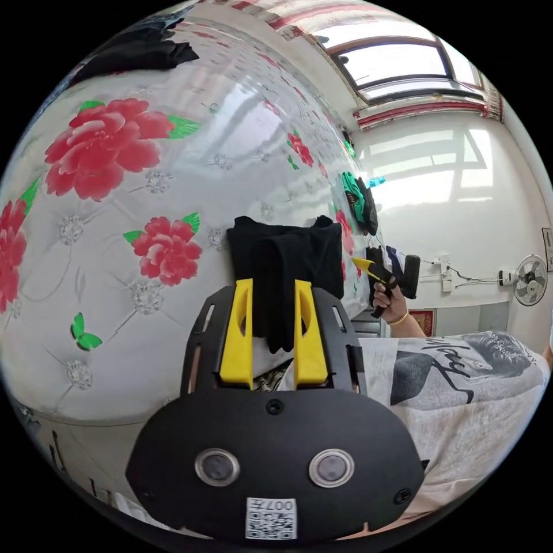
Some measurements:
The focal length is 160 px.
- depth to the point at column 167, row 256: 16.5 cm
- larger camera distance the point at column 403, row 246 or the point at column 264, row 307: the point at column 403, row 246
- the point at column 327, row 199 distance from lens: 56.4 cm
